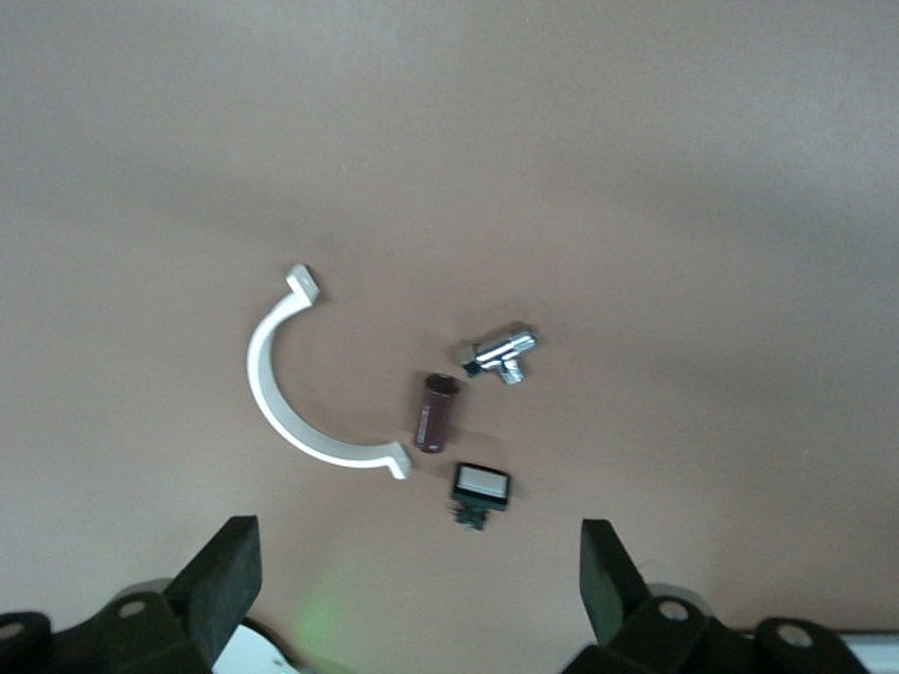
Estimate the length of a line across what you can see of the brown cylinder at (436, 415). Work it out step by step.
Real size ≈ 6.6 cm
Edge pixels: (430, 452), (444, 375)
Size in pixels = √((444 − 430)² + (452 − 375)²) = 78 px
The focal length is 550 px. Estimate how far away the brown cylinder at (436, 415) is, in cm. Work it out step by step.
Distance from the camera = focal length × real size / size in pixels = 550 × 6.6 / 78 = 46.5 cm
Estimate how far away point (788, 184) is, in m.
0.36
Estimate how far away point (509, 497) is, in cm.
46.4
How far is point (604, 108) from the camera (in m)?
0.35
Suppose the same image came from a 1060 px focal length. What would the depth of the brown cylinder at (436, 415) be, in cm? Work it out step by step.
Distance from the camera = focal length × real size / size in pixels = 1060 × 6.6 / 78 = 89.7 cm
